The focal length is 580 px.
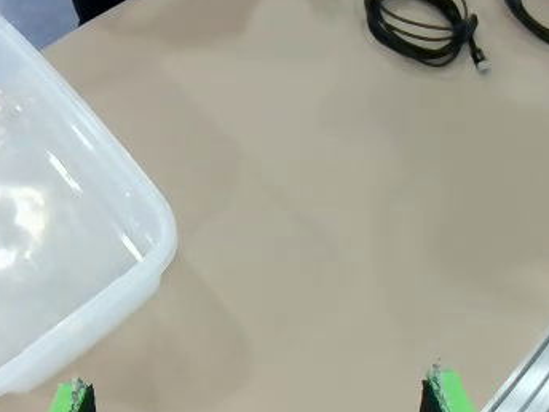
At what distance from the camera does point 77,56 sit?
61.9cm

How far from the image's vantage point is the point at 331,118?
61.1 centimetres

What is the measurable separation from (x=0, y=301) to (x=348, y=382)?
1.043ft

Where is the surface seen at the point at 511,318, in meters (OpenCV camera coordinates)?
(0.232, 0.107, 0.527)

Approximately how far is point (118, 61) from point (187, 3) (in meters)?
0.120

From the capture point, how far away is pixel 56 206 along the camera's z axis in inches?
20.56

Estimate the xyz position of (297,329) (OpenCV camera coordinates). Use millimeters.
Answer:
(21, 108, 501)

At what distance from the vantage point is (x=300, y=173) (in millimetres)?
575

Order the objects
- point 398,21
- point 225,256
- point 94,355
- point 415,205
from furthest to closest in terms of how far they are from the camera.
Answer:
point 398,21 > point 415,205 > point 225,256 > point 94,355

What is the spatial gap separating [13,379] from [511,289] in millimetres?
456

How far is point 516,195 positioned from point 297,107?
25.5 cm

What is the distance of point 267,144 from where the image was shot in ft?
1.926

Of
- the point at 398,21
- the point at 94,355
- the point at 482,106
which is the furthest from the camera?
the point at 398,21

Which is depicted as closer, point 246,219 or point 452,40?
point 246,219

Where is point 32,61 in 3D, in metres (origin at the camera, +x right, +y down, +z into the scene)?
(-0.213, -0.131, 0.474)

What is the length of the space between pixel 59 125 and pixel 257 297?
23.8 centimetres

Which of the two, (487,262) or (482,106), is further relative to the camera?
(482,106)

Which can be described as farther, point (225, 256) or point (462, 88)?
point (462, 88)

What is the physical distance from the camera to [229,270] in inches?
20.44

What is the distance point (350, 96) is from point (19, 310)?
1.329 ft

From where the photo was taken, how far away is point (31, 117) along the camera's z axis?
56.2 cm

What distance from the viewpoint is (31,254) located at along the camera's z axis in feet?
1.633

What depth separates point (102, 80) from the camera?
0.605 metres
